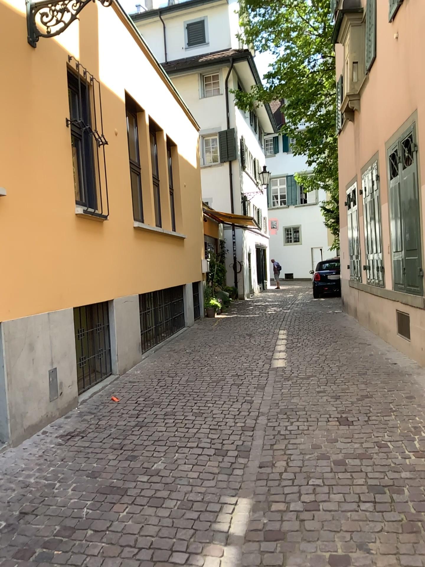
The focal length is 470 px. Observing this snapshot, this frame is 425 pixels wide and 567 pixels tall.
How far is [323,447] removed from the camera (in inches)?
141

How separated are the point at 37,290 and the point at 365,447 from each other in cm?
308

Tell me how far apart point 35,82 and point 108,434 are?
333 centimetres

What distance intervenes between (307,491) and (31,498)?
1752 millimetres

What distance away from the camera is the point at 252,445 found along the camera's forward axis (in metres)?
3.76

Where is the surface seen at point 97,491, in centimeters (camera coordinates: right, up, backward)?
(-75, -136, -306)

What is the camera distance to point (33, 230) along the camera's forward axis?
169 inches

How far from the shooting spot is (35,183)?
4.36 meters

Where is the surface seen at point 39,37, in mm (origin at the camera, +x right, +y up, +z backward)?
(-1661, 2336, -4512)

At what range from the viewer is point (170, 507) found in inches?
112

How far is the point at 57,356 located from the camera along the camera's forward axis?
15.1ft

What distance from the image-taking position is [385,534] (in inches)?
96.7

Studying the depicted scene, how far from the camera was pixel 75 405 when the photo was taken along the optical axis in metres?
4.83

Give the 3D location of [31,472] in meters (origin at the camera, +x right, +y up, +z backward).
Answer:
(-1.30, -1.36, -3.37)

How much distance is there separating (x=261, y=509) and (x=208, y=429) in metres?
1.38

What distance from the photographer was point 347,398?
470 centimetres
